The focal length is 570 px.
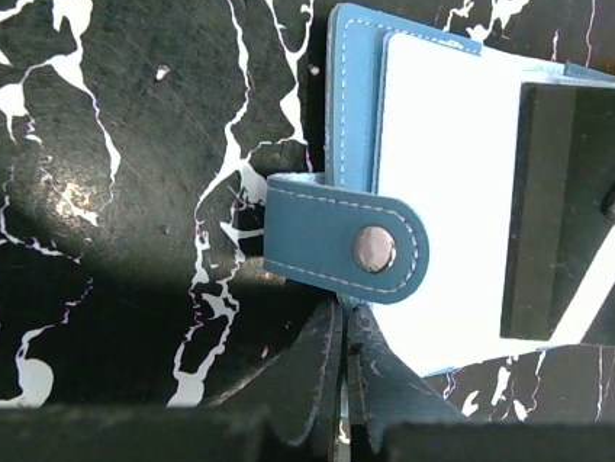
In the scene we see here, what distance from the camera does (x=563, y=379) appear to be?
0.230 meters

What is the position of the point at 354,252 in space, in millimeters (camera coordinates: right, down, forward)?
(10, 4, 116)

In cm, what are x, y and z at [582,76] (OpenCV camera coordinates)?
(9.8, -5.5, 19.6)

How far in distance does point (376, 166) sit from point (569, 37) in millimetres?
113

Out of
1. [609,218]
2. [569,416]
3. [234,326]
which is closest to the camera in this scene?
[234,326]

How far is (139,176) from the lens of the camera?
12.2 cm

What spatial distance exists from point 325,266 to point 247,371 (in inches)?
1.56

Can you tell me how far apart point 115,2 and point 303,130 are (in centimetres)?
5.1

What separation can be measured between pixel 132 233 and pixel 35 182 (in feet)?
0.069

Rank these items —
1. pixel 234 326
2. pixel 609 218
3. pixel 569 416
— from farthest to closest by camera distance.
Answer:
pixel 569 416 → pixel 609 218 → pixel 234 326

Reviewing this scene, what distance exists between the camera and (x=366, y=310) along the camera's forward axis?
0.449 feet

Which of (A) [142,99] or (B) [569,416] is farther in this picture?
(B) [569,416]

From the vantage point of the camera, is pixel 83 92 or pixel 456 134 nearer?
pixel 83 92

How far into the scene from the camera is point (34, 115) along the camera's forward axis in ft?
0.362

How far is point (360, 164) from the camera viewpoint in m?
0.143

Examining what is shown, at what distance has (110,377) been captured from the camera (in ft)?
0.407

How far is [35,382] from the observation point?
0.380ft

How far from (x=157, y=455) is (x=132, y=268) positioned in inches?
3.74

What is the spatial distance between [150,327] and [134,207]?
27 mm

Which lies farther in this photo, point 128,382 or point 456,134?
point 456,134

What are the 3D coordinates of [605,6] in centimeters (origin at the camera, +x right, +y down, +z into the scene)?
(11.7, -8.8, 21.5)

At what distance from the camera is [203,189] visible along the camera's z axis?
131 mm

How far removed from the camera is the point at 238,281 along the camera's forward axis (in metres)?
0.138
